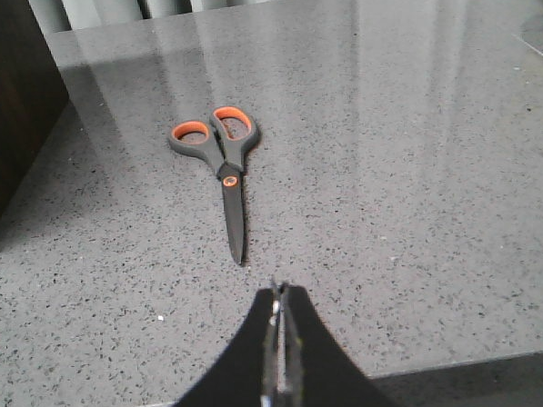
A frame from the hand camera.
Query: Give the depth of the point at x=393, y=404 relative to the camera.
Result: Close to 2.6 inches.
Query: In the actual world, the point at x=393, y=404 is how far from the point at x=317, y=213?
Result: About 9.8 inches, straight-line.
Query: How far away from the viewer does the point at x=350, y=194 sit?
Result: It's 12.8 inches away.
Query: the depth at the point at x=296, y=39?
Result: 22.9 inches, roughly.
